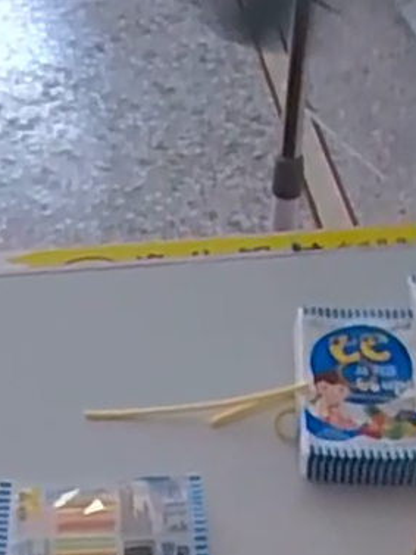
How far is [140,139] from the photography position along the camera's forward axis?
77.27 inches

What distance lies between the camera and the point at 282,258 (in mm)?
660

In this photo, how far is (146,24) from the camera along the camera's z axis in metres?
2.331

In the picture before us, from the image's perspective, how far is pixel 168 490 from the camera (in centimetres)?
49.8

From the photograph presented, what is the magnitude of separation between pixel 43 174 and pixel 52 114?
207 mm

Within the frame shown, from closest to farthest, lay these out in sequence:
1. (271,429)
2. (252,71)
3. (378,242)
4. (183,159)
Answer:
(271,429) < (378,242) < (183,159) < (252,71)

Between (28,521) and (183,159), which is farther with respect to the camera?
(183,159)

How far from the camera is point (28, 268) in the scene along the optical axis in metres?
0.643

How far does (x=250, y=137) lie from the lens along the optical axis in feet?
6.579

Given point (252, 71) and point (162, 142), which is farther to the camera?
point (252, 71)

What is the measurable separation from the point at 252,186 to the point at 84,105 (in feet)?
1.397

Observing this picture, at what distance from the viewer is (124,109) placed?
79.92 inches

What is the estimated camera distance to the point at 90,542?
1.564 feet

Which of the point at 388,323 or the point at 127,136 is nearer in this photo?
the point at 388,323

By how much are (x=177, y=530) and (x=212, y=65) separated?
1.844 m

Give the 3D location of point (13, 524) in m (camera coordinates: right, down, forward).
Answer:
(-0.097, 0.123, 0.484)

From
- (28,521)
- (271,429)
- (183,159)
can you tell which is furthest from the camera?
(183,159)

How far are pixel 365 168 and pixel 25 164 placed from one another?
26.13 inches

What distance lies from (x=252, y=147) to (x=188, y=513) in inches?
58.89

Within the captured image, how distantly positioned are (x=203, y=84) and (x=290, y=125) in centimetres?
106.7

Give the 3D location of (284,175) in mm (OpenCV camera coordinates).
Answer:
(94, -125, 1212)

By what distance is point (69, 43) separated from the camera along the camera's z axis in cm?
227.7

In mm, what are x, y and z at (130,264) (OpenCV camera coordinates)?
(-52, -9, 649)
